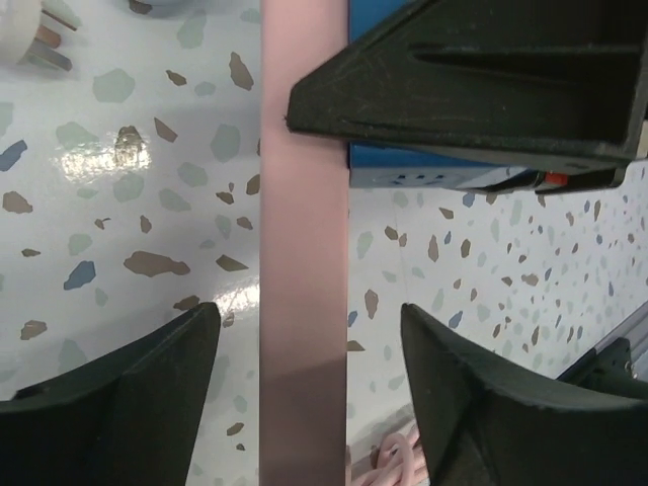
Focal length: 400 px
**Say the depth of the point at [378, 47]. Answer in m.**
0.100 m.

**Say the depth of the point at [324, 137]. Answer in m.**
0.105 m.

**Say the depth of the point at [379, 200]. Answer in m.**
0.278 m.

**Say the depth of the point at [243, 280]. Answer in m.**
0.226 m.

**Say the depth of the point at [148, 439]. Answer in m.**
0.089 m.

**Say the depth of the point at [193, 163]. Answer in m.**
0.208 m.

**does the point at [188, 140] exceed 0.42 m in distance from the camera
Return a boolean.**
False

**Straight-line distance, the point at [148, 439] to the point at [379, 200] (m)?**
0.218 m.

